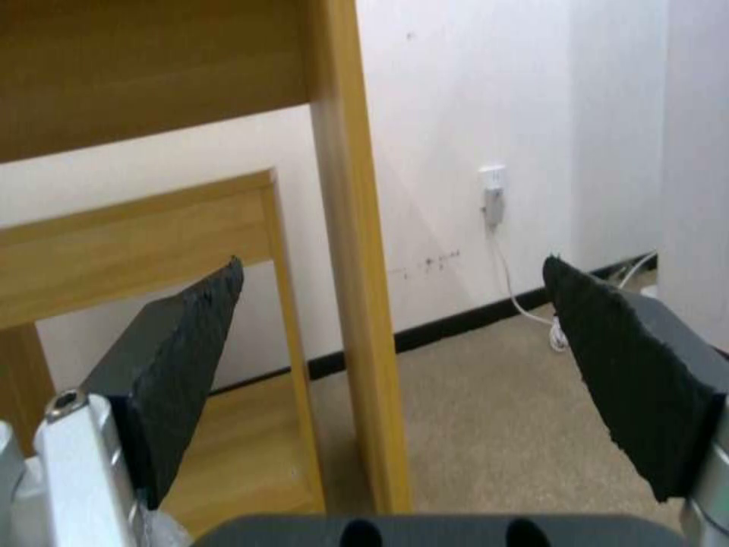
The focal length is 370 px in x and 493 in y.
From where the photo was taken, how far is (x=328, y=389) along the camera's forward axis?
1056 mm

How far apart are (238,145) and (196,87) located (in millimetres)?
293

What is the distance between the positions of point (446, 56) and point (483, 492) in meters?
0.857

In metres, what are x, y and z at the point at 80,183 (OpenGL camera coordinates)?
(-0.682, 0.162, -0.861)

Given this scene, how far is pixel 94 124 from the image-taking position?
62.1cm

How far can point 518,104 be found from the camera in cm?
112.9

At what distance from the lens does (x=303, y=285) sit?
3.448 ft

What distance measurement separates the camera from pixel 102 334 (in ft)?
3.077

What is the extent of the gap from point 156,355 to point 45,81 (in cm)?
74.7

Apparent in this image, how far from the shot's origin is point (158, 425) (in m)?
0.076

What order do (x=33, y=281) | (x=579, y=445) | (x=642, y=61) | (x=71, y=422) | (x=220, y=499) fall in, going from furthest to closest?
(x=642, y=61) → (x=579, y=445) → (x=220, y=499) → (x=33, y=281) → (x=71, y=422)

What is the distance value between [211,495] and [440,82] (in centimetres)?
95.0

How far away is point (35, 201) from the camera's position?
844 millimetres

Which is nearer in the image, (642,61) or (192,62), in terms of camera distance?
(192,62)

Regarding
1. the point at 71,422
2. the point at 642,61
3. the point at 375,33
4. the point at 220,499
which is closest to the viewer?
the point at 71,422

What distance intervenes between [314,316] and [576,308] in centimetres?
99.7

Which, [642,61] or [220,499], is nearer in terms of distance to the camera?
[220,499]

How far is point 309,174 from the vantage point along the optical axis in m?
1.000

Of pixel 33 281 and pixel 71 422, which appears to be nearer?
pixel 71 422

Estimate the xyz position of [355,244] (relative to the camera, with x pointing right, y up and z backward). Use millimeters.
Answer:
(-14, 25, -411)

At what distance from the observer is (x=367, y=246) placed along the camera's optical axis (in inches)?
15.22

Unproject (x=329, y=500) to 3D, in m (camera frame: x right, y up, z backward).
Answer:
(-0.077, -0.339, -0.735)

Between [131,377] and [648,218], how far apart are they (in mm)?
1694
